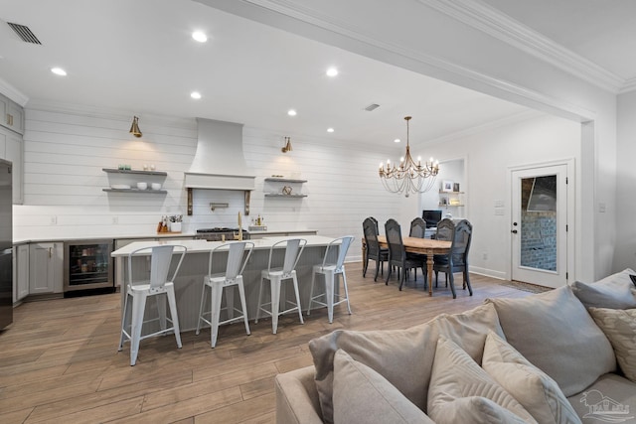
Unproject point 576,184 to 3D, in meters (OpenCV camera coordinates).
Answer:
(3.91, -0.42, 4.27)

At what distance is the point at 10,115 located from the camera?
3955mm

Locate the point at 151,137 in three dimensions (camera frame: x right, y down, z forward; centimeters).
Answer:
(-297, -133, 504)

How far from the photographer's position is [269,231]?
18.2 ft

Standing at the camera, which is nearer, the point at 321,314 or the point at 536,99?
the point at 536,99

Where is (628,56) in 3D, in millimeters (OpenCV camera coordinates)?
(3268, -1642, 2973)

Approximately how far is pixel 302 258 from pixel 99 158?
3928 millimetres

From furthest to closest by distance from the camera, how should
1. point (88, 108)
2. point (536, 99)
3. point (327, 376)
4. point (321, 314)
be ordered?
point (88, 108) → point (321, 314) → point (536, 99) → point (327, 376)

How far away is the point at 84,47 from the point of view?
9.58 ft

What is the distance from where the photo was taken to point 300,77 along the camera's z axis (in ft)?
11.7

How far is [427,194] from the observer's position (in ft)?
24.7

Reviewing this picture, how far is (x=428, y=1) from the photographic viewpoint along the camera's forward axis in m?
2.12

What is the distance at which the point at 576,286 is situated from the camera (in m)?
1.67

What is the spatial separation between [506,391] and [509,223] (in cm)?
510

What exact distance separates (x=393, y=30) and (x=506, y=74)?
1318mm

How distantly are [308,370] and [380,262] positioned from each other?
15.5 ft

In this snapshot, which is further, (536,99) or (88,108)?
(88,108)

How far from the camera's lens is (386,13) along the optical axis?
2023 millimetres

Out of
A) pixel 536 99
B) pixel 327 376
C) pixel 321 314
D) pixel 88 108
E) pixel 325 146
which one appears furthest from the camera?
pixel 325 146

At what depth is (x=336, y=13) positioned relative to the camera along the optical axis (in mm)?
1845

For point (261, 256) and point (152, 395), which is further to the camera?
point (261, 256)

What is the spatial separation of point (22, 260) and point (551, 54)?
680cm

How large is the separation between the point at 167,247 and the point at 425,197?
6.60 meters
